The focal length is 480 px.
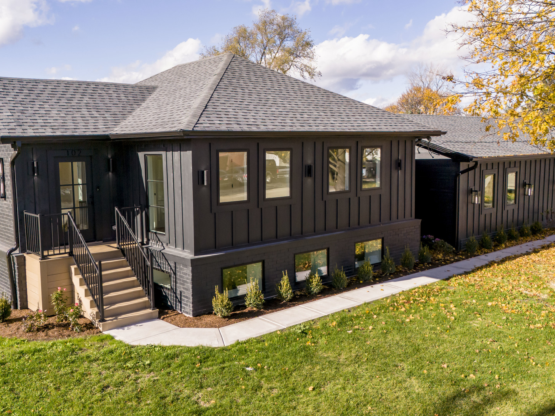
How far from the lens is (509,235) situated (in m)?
16.9

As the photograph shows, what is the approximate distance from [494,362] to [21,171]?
9.29 metres

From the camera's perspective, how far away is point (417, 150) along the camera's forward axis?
54.8 feet

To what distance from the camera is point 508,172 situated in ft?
55.3

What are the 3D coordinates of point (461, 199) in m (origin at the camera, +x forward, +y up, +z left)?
(15.15, 0.27, -5.64)

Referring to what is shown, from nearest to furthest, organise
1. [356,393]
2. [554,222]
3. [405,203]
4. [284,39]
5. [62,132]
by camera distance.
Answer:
[356,393] → [62,132] → [405,203] → [554,222] → [284,39]

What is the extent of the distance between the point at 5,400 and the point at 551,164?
19.5m

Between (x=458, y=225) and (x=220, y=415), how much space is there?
11.4 meters

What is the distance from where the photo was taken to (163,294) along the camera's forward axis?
10137 millimetres

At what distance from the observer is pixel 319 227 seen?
11432 millimetres

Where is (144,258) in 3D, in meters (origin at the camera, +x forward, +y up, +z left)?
(9.70, -1.02, 2.69)

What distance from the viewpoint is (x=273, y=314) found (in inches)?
374

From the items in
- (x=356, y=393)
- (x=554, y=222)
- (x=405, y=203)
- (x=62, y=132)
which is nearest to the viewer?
(x=356, y=393)

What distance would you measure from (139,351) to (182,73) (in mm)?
8483

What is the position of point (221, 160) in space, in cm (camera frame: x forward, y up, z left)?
(956, 95, 111)

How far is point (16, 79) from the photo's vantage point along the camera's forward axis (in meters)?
11.4

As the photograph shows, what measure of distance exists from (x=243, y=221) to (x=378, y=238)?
434 centimetres

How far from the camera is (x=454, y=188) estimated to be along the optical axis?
1510 cm

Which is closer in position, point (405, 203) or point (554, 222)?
point (405, 203)

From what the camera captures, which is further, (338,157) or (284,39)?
(284,39)

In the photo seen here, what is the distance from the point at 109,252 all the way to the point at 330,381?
575 centimetres

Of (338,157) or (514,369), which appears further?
(338,157)

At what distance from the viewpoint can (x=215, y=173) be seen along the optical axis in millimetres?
9458
